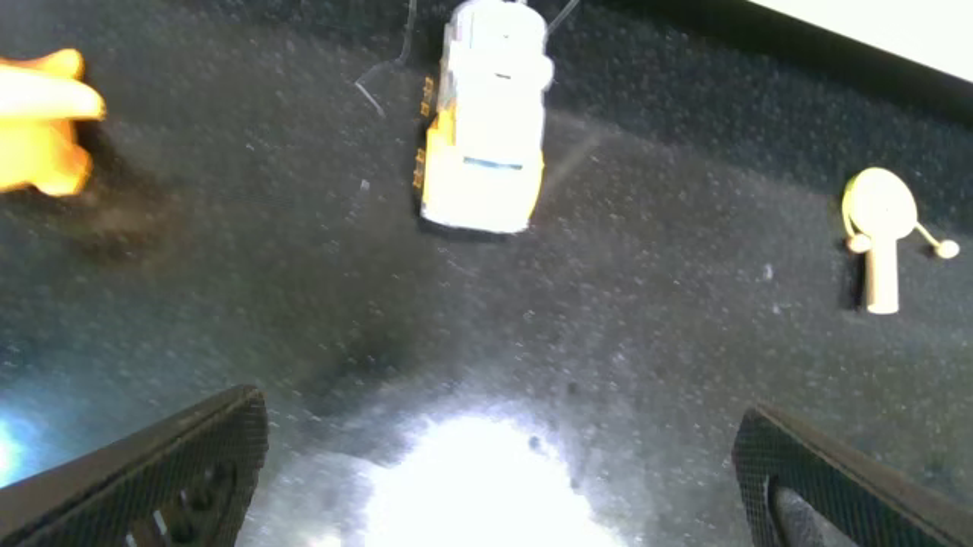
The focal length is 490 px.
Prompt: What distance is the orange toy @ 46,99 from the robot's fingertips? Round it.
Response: 21 centimetres.

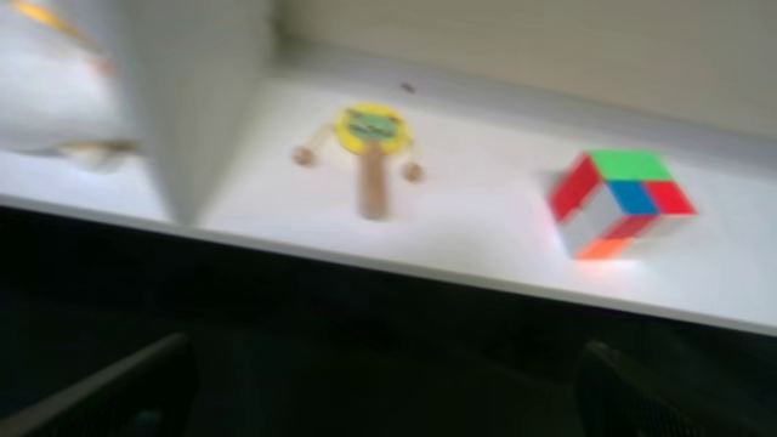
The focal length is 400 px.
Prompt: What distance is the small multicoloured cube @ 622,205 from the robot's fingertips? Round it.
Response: 18 centimetres.

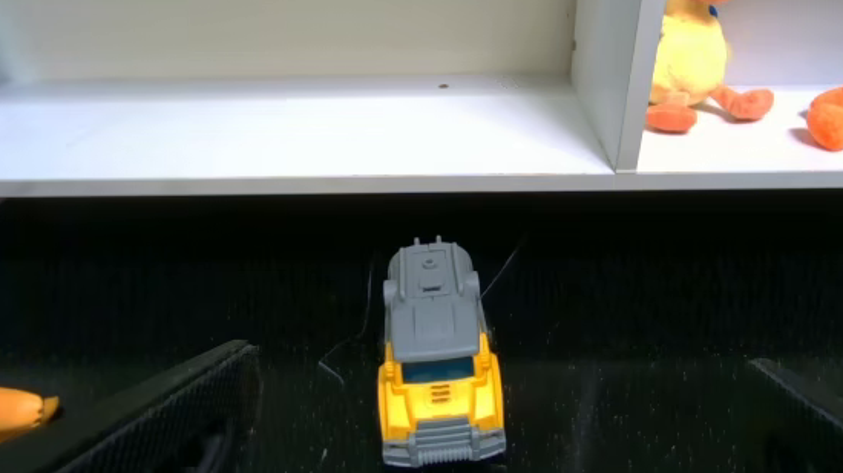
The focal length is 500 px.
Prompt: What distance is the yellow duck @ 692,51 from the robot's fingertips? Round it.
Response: 33 centimetres.

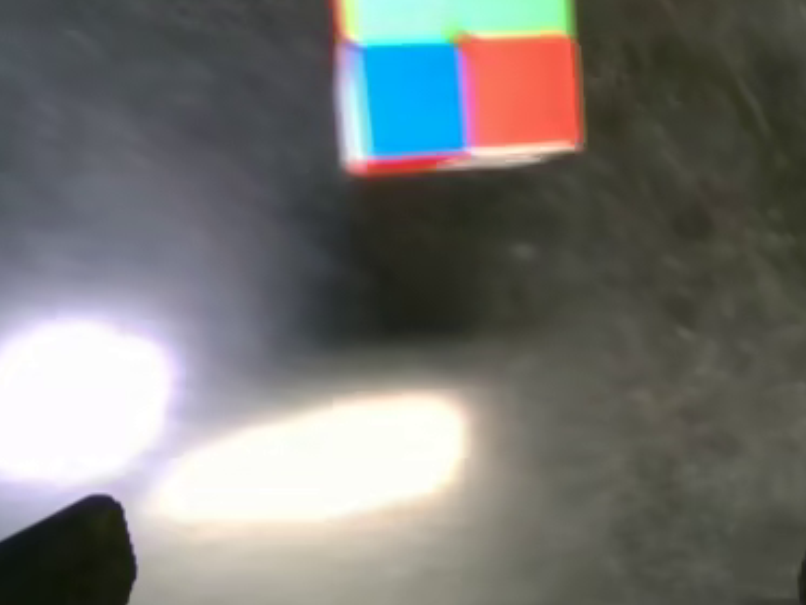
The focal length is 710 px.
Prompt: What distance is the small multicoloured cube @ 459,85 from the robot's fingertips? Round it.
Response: 10 centimetres.

